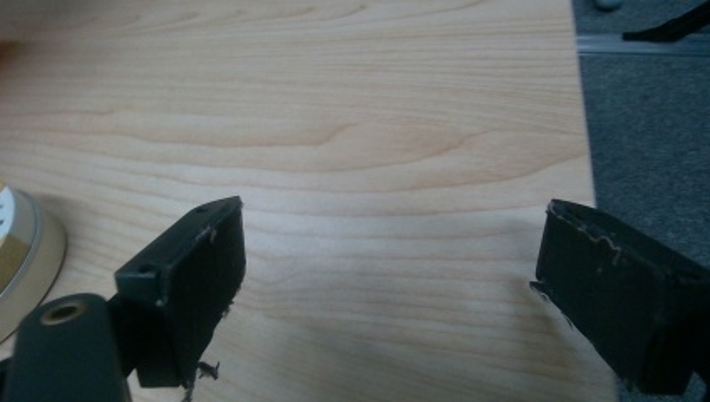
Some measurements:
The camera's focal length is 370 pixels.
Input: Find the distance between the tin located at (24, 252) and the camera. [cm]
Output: 12.6 centimetres
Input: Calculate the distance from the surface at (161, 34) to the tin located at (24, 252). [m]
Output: 0.167 metres
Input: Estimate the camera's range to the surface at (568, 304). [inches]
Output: 3.2 inches
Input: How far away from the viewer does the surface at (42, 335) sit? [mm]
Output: 53 millimetres
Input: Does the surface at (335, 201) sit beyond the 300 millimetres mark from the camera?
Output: No
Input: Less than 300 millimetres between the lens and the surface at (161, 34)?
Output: Yes
